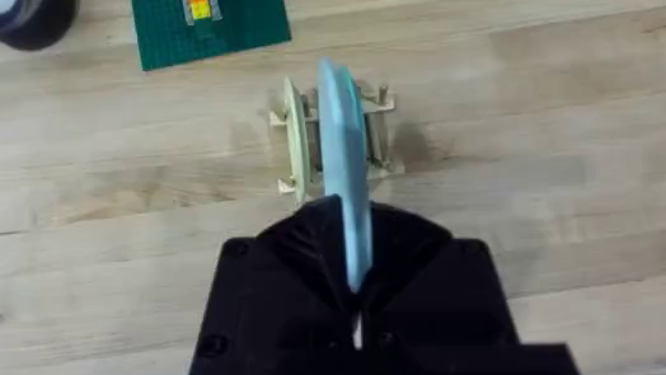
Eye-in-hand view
From the spot at pixel [416, 95] to the cream-yellow plate located at [304, 145] it is 17cm.
The distance from the spot at pixel [153, 98] to the spot at pixel [154, 52] is 5cm.
In the comparison between the spot at pixel [153, 98] and the cream-yellow plate located at [304, 145], the closer to the camera is the cream-yellow plate located at [304, 145].
Relative to the camera, the spot at pixel [154, 52] sits at a depth of 50cm.
Measured in 3D, the distance from the spot at pixel [584, 149] to the spot at pixel [638, 140] is 6cm.
